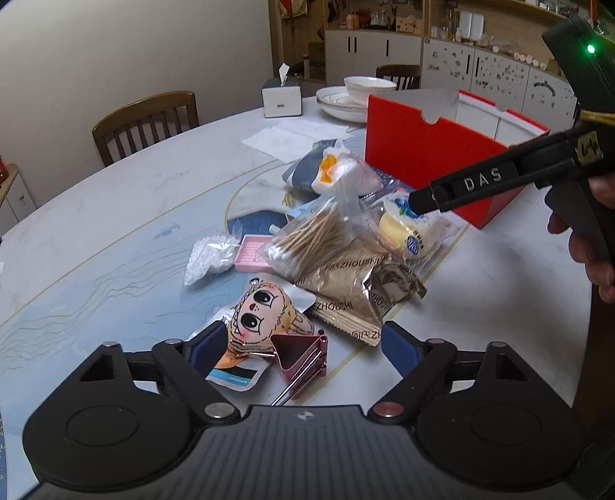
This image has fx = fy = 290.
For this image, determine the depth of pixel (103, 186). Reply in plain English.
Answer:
From the viewpoint of this photo, pixel (103, 186) is 422 mm away.
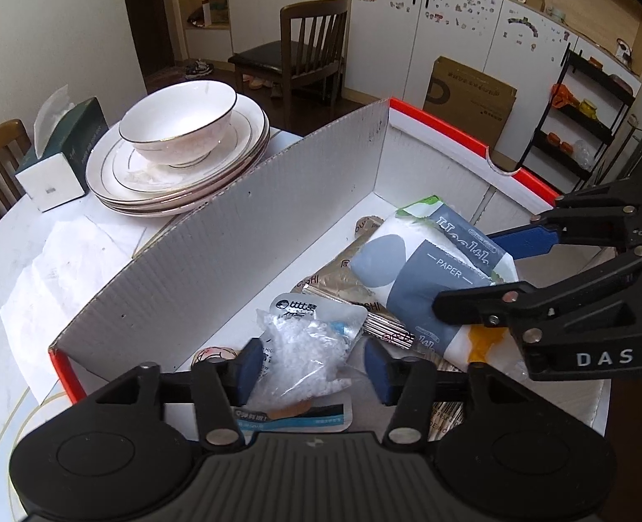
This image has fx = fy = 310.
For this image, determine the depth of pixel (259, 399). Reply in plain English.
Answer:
From the viewpoint of this photo, pixel (259, 399) is 135 mm away.
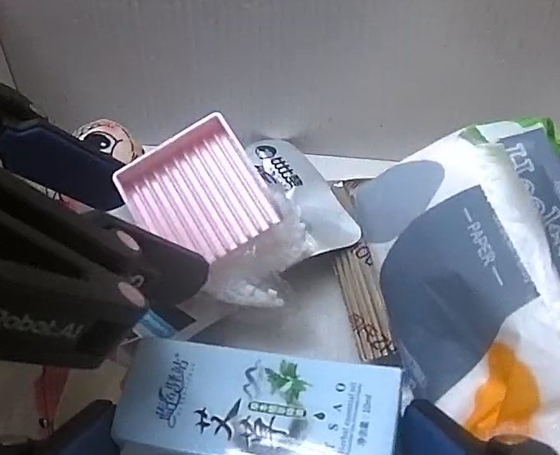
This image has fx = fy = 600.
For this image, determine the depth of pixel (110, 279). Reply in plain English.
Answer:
From the viewpoint of this photo, pixel (110, 279) is 116 mm away.
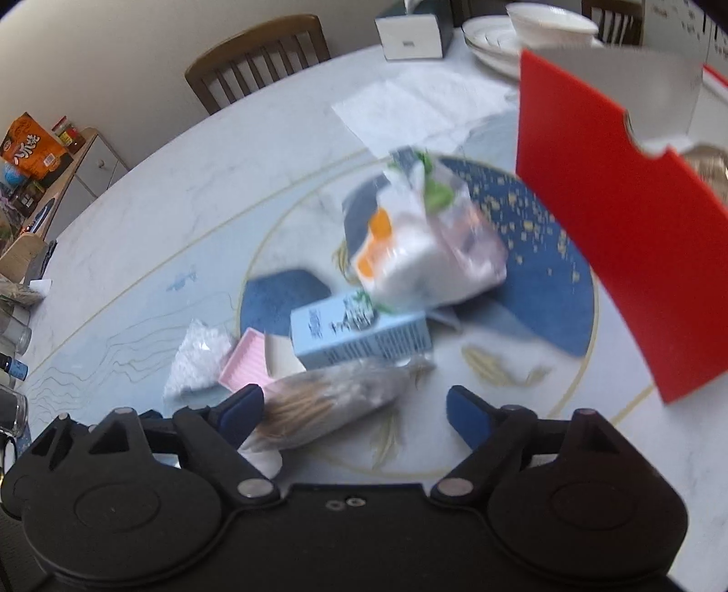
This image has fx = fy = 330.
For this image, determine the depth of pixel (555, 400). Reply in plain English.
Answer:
From the viewpoint of this photo, pixel (555, 400) is 155 mm away.
